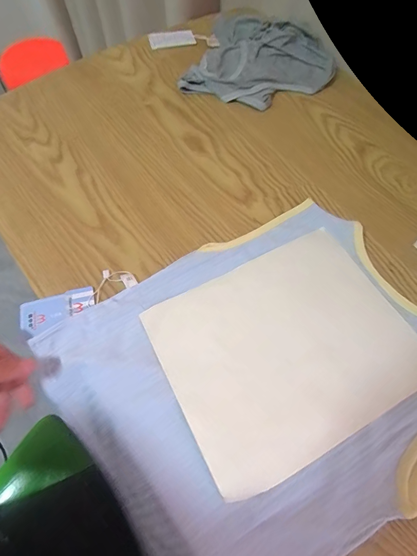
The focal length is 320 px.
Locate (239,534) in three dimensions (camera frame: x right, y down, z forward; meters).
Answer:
(0.026, 0.215, 0.272)

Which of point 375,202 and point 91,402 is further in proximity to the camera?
point 375,202

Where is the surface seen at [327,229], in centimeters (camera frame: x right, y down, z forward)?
(14.8, -6.0, 40.2)

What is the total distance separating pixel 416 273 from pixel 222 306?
23.9cm

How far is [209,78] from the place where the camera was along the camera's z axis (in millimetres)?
527

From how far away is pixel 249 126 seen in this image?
496mm

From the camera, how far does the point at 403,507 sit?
0.905 feet

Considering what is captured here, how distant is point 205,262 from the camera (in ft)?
1.233

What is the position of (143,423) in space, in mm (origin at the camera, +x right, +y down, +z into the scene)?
(-60, 135, 301)

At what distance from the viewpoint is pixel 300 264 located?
0.382 metres

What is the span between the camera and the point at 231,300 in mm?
361

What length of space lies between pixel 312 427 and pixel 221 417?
0.087 meters

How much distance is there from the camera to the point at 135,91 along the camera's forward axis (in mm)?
519

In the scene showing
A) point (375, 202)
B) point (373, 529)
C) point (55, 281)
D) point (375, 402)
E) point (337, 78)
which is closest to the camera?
point (373, 529)

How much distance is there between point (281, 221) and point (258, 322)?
13.4 centimetres

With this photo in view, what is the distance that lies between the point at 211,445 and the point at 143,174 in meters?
0.340

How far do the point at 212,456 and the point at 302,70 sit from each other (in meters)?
0.592

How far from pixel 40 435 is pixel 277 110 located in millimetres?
696

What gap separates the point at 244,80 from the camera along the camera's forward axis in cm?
51.4

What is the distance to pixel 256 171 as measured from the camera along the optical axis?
0.453m

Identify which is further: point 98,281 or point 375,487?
point 98,281

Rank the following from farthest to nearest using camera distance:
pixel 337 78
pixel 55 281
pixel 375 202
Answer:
pixel 337 78 → pixel 375 202 → pixel 55 281

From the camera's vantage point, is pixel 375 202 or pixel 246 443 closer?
pixel 246 443
